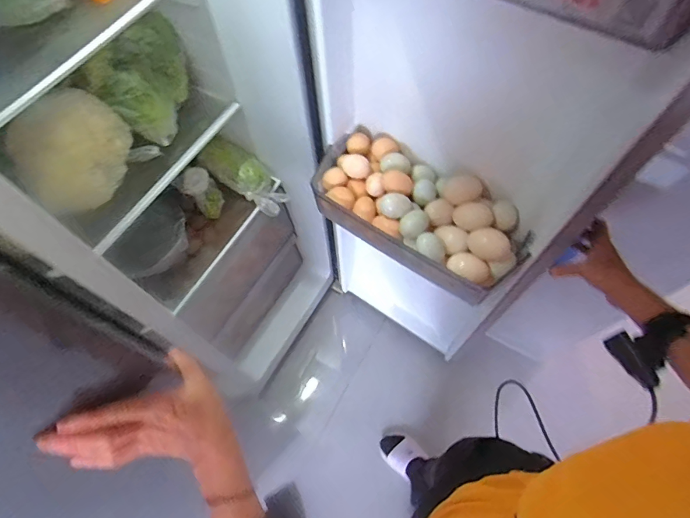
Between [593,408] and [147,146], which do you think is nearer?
[147,146]

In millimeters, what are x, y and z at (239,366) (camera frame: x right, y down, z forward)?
(-317, 322, 1226)

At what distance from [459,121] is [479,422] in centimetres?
99.9

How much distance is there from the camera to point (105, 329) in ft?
1.005

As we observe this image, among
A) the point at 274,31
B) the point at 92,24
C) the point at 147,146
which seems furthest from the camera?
the point at 147,146

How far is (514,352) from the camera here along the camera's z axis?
1395 mm

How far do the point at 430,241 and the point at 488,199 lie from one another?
14.6cm

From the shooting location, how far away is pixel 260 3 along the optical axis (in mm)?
621

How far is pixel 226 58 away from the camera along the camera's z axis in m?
0.755

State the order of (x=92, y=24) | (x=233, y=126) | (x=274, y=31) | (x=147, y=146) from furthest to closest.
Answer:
1. (x=233, y=126)
2. (x=147, y=146)
3. (x=274, y=31)
4. (x=92, y=24)

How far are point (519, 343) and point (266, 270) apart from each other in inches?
34.19

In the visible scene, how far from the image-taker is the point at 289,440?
49.28 inches

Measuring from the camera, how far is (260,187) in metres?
0.969

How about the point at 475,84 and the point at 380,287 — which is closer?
the point at 475,84

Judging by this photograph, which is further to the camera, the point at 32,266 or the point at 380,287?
the point at 380,287

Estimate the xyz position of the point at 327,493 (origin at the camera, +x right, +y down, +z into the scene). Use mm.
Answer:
(-51, 698, 1222)

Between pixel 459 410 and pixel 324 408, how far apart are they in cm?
42.6

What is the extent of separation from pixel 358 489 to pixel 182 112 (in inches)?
44.48

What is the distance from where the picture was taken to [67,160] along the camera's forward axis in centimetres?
66.1

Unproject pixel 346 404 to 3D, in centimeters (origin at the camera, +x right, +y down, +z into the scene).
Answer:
(0.5, 47.1, 132.8)

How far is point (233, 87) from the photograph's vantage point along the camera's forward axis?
2.658 ft

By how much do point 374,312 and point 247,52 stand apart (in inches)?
36.55

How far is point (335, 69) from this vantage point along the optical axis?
664 millimetres
